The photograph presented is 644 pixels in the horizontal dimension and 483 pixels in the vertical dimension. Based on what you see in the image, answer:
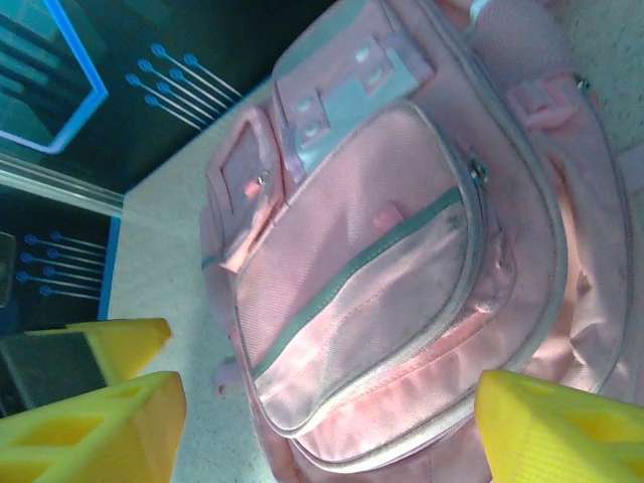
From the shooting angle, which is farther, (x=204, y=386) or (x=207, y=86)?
(x=207, y=86)

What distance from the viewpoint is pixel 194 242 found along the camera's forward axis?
0.59 metres

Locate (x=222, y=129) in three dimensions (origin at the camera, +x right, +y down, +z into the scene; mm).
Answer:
(-159, -183, 620)

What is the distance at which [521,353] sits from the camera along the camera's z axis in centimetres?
17.1

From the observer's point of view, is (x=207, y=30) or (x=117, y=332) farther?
(x=207, y=30)

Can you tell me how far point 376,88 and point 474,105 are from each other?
0.08m

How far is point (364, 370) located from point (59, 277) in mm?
770

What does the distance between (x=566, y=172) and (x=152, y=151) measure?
2.327 ft

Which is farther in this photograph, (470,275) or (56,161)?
(56,161)

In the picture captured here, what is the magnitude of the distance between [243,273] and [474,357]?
0.679 feet

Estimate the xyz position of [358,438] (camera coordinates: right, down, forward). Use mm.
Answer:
(20, 110, 224)

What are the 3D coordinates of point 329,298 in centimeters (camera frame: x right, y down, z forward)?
(0.3, 3.0, 22.3)

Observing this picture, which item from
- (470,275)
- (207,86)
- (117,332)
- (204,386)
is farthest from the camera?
(207,86)

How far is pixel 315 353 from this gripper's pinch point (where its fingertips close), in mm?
141

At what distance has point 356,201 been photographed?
23.4 cm

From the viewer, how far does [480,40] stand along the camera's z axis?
275mm

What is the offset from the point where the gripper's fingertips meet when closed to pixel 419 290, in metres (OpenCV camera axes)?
(0.041, -0.015, 0.084)

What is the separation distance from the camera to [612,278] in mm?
183

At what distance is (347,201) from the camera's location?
24.2 cm

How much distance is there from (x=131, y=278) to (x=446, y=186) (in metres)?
0.66

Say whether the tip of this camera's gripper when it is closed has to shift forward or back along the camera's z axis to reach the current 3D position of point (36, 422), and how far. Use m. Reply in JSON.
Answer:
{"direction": "back", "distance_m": 0.025}

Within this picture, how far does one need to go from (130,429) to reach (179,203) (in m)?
0.62

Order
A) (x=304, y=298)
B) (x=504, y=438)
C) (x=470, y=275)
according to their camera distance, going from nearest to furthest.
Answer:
(x=504, y=438)
(x=470, y=275)
(x=304, y=298)

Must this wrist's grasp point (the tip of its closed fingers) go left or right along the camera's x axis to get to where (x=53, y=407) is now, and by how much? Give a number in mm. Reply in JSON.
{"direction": "left", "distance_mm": 52}

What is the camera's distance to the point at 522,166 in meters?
0.20

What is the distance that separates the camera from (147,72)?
0.58m

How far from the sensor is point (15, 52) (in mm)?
532
